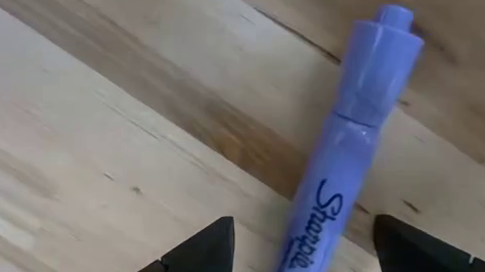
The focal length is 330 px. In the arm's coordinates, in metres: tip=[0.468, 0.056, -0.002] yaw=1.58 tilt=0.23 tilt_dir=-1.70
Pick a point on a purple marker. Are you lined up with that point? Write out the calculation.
Purple marker: at (328, 196)
Going straight down, the gripper lands at: (310, 229)
Error right in the image ≈ 0.007 m
Error up in the image ≈ 0.018 m
Image right, in the arm's axes = (cos(yaw), sin(yaw)) = (cos(1.58), sin(1.58)) = (-0.009, 1.000)
Image up, in the arm's axes = (-sin(yaw), cos(yaw)) = (-1.000, -0.009)
Move = error right * image right + error up * image up = 0.007 * (-0.009, 1.000) + 0.018 * (-1.000, -0.009) = (-0.018, 0.007) m
New position = tip + move = (0.468, 0.056) + (-0.018, 0.007) = (0.450, 0.063) m
Distance to move = sqrt((-0.018)^2 + 0.007^2) = 0.019 m
Lined up (within 0.02 m)? 0.019 < 0.02, so yes
